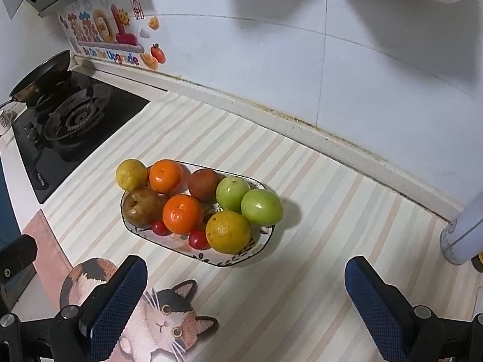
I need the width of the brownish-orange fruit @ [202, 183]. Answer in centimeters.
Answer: 4.6 centimetres
